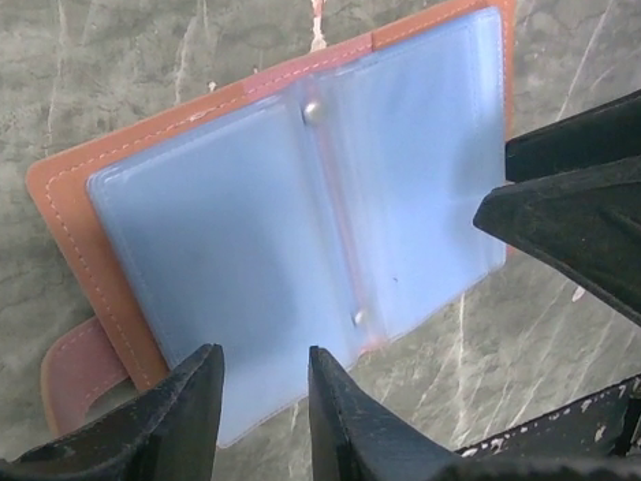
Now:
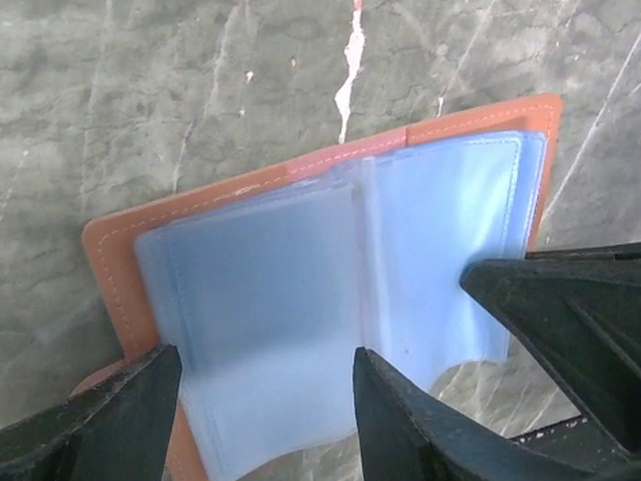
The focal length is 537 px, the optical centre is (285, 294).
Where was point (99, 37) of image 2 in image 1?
[54, 54]
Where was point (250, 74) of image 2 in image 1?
[213, 85]
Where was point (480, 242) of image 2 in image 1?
moved
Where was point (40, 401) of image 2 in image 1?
[13, 429]
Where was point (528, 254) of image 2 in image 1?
moved
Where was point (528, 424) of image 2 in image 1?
[511, 419]
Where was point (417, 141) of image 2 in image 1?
moved
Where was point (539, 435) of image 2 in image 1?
[523, 429]
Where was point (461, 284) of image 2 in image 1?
moved
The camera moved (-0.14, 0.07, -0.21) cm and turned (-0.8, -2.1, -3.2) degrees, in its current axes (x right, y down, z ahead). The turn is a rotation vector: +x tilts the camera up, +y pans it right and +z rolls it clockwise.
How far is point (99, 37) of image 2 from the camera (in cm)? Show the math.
In image 1: (54, 54)
Lens distortion: small
Corrected for the turn = (54, 54) rotated by (0.8, 2.1, 3.2) degrees = (89, 37)
Shift in x = 89 - 99 = -10 px
Pixels from centre = 89 - 285 = -196 px
Depth = (focal length * move right - pixels from centre * move ahead) / shift = (537 * (-0.14) - (-196) * (-0.21)) / (-10) = (-75.18 - 41.16) / (-10) = -116.34 / (-10) = 11.6 cm
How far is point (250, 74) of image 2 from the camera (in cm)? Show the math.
In image 1: (213, 85)
Lens distortion: small
Corrected for the turn = (213, 85) rotated by (0.8, 2.1, 3.2) degrees = (245, 74)
Shift in x = 245 - 250 = -5 px, too small to triangulate
Depth: about 14.0 cm
